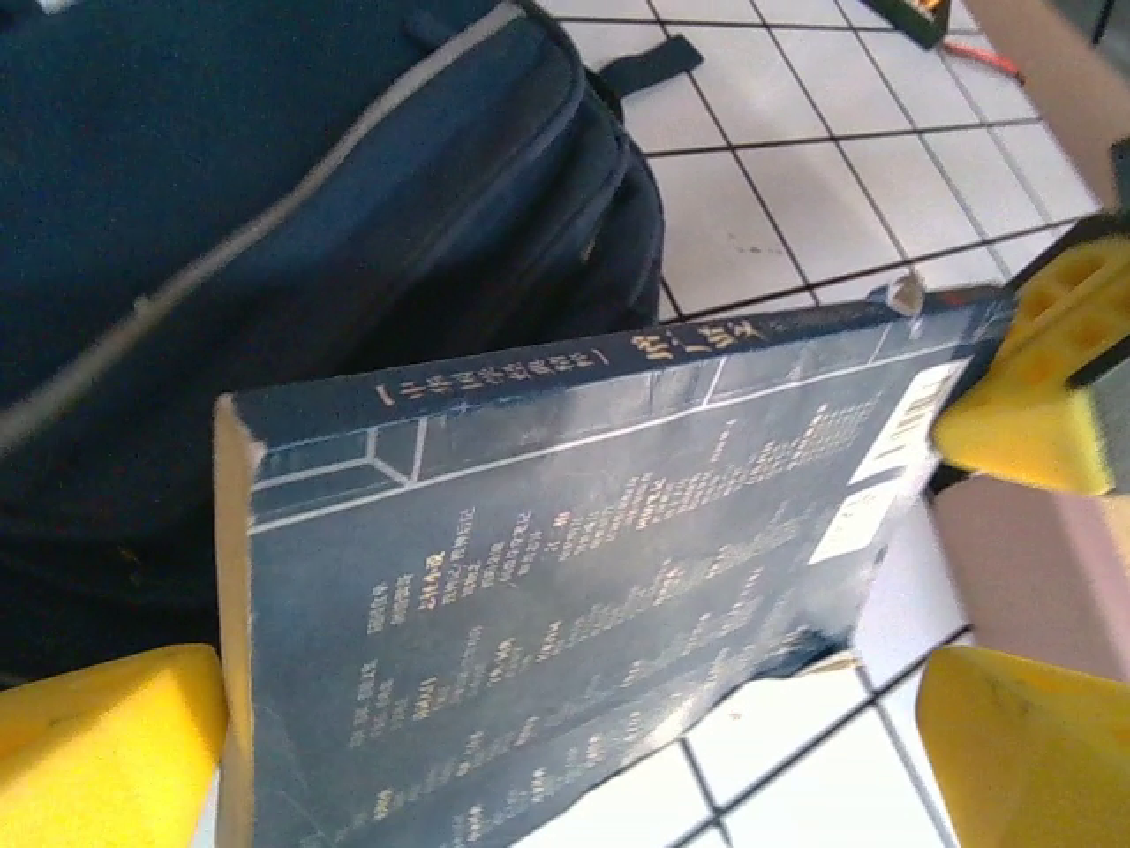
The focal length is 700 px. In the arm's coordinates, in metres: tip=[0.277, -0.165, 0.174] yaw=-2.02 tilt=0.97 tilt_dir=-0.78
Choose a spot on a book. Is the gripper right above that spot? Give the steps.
Book: at (583, 601)
Spot straight below the gripper: (478, 699)
Gap right in the image ~ 0.017 m
Gap up in the image ~ 0.018 m
Image right, in the arm's axes = (cos(yaw), sin(yaw)) = (cos(-2.02), sin(-2.02)) = (-0.434, -0.901)
Image up, in the arm's axes = (-sin(yaw), cos(yaw)) = (0.901, -0.434)
Move = gap right * image right + gap up * image up = 0.017 * (-0.434, -0.901) + 0.018 * (0.901, -0.434) = (0.009, -0.023) m
Goal = tip + move = (0.277, -0.165) + (0.009, -0.023) = (0.286, -0.188) m
Length of the move = sqrt(0.009**2 + (-0.023)**2) = 0.025 m
Lined up (within 0.02 m)? 0.025 >= 0.02, so no
